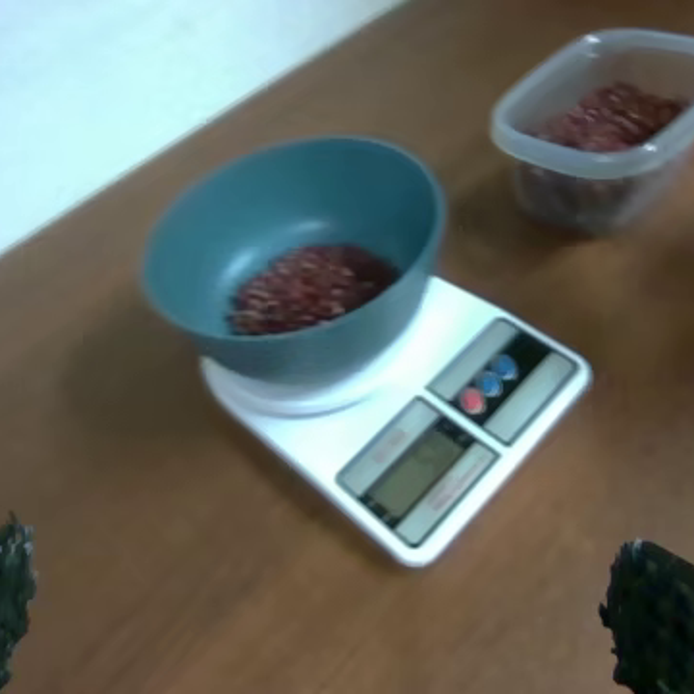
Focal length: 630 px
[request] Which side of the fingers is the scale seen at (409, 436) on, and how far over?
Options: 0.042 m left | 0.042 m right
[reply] 0.042 m right
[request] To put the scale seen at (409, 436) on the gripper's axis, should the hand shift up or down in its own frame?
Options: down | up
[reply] down
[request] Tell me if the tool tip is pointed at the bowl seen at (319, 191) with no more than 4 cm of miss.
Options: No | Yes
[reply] Yes
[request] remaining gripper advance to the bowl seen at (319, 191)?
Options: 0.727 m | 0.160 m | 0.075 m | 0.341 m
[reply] 0.341 m
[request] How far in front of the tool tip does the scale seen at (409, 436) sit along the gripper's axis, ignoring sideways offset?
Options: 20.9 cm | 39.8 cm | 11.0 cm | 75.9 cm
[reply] 20.9 cm
